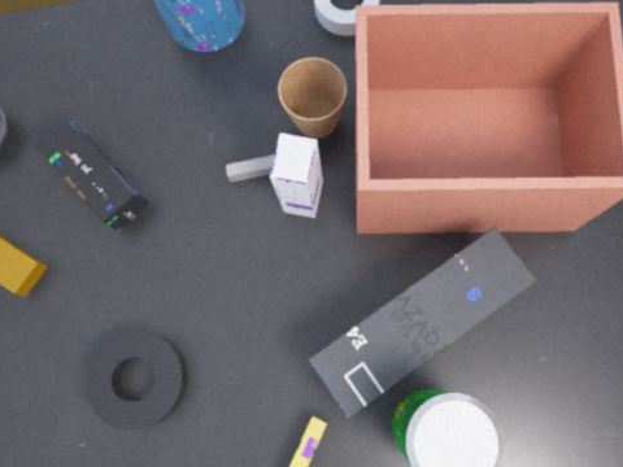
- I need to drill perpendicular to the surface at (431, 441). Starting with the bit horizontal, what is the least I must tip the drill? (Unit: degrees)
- Approx. 90 degrees.
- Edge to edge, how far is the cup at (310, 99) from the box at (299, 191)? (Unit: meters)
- Approx. 0.03m.
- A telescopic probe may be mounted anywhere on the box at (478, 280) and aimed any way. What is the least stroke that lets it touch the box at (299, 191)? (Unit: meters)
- Approx. 0.09m.
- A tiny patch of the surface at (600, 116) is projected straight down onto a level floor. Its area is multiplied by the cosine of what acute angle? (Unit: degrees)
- Approx. 90 degrees.
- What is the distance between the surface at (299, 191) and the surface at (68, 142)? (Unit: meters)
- Approx. 0.19m.
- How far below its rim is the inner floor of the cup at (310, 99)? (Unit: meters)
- Approx. 0.05m.
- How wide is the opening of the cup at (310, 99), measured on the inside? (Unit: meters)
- Approx. 0.05m.
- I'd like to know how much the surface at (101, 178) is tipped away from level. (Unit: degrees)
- Approx. 0 degrees.
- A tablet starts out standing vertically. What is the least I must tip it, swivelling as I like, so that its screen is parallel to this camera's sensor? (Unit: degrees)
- Approx. 77 degrees.
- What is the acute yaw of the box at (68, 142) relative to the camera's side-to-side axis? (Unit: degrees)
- Approx. 47 degrees.
